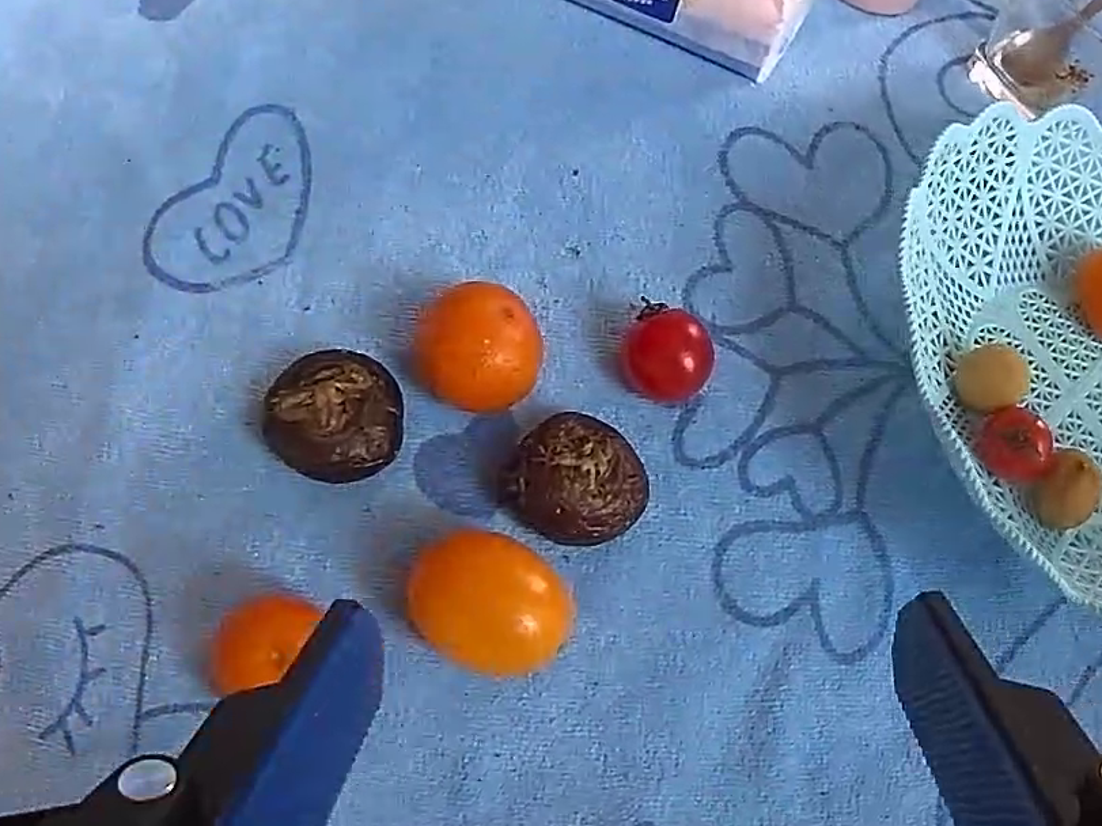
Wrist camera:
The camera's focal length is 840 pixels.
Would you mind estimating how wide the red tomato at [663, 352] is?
It's about 2.9cm across.

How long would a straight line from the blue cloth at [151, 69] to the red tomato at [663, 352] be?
Approximately 23.8cm.

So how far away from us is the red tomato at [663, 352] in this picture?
It's about 25.8cm away.

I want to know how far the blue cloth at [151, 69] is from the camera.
Roughly 28.0cm.

